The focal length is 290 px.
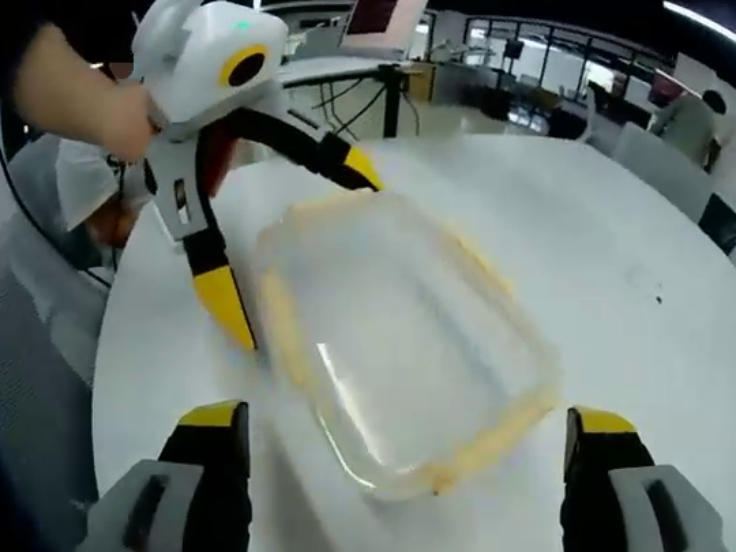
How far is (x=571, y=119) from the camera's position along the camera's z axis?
9.109 ft

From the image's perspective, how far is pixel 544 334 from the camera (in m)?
0.20

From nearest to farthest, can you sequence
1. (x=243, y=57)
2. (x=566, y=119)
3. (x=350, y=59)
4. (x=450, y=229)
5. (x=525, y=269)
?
(x=243, y=57)
(x=525, y=269)
(x=450, y=229)
(x=350, y=59)
(x=566, y=119)

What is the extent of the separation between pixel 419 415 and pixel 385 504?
61 millimetres

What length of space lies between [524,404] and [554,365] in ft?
0.36

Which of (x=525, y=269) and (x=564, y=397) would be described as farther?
(x=525, y=269)

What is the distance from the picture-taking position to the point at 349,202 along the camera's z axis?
0.21m

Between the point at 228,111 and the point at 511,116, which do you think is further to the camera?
the point at 511,116

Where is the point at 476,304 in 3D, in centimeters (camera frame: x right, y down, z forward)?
(8.8, 2.3, 22.4)

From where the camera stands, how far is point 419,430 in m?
0.15

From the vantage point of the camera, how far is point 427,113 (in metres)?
3.48

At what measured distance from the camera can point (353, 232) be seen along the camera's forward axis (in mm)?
293

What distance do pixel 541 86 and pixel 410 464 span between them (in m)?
5.29

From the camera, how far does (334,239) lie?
28.6 centimetres

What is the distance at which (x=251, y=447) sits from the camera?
14.5cm

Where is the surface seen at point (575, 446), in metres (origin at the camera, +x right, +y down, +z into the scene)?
(0.068, 0.058, 0.066)

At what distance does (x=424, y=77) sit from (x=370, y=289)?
4950 millimetres

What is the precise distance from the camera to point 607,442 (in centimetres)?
5.6

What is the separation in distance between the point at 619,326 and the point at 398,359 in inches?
8.62

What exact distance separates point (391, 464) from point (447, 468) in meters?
0.07

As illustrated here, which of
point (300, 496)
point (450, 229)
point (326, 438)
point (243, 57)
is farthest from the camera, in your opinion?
point (450, 229)

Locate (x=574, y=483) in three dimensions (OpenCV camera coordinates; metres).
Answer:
(0.060, 0.064, 0.053)
